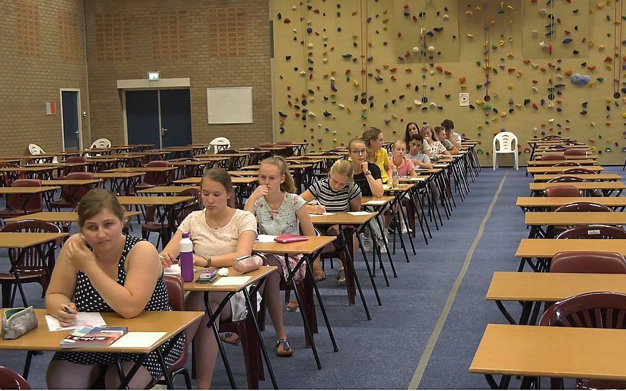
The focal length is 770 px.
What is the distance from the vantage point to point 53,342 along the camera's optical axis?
2.65 metres

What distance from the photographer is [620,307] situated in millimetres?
2744

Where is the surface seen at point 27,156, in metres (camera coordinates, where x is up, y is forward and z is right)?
(0.76, 14.86, -5.50)

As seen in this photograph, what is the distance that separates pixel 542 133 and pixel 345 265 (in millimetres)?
12733

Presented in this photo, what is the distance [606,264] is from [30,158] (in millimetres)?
12509

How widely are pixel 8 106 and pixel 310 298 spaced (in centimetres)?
1301

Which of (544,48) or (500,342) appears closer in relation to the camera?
(500,342)

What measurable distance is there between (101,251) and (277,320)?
1.68 metres

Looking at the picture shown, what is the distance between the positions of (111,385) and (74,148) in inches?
660

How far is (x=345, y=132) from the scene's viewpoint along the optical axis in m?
18.4

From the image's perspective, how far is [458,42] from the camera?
17609mm

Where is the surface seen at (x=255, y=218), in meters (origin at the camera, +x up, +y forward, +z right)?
(-0.13, 4.26, -0.32)

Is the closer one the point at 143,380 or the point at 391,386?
the point at 143,380

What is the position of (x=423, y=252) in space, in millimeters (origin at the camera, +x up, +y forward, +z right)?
(-584, 7902, 1128)

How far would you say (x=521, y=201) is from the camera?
6.29m

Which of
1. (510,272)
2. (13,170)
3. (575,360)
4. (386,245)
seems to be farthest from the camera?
(13,170)

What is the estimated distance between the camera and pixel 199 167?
13.4 meters

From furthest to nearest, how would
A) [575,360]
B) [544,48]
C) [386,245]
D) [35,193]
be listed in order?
[544,48] > [35,193] > [386,245] > [575,360]

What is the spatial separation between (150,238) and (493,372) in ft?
25.3

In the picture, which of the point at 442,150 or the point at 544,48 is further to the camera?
the point at 544,48

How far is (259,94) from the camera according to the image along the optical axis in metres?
18.8

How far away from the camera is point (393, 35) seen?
18.0m

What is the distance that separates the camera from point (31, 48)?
16859 mm
